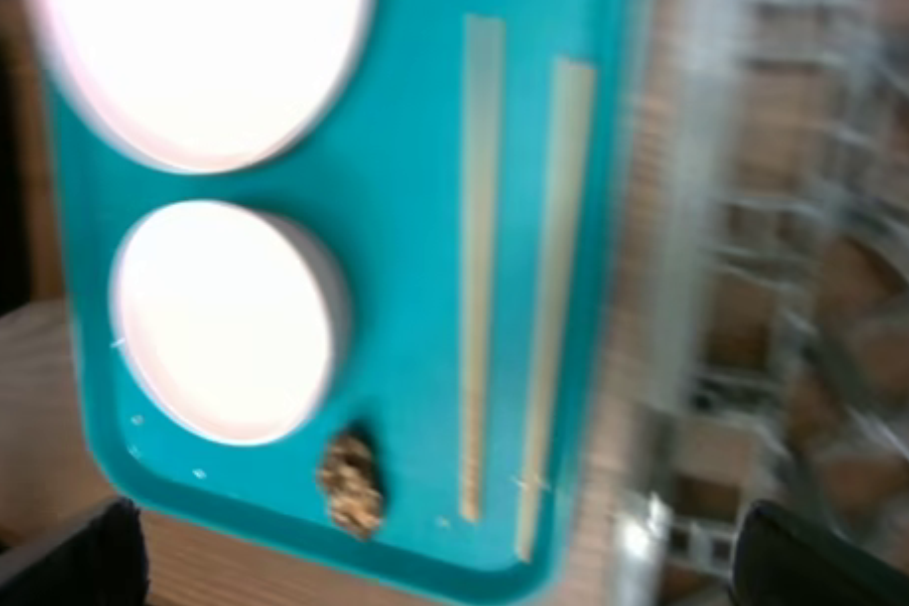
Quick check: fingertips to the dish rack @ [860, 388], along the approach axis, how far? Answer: roughly 145 mm
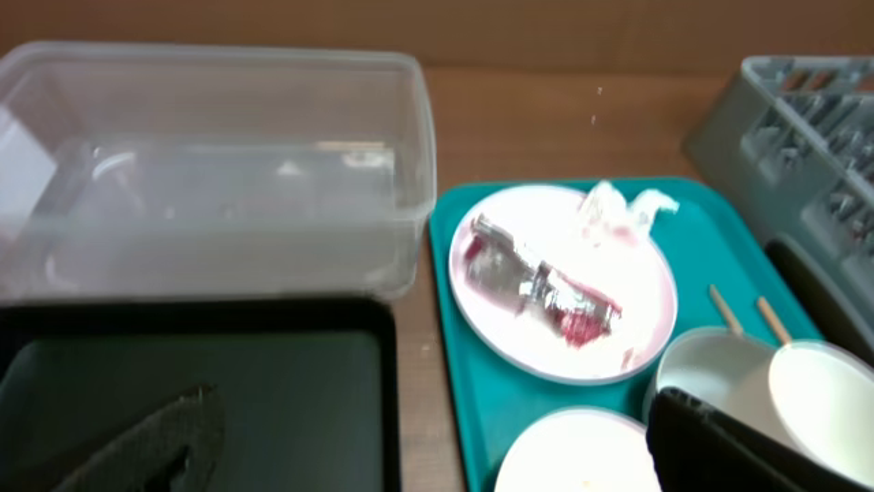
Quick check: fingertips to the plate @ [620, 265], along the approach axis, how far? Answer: roughly 271 mm
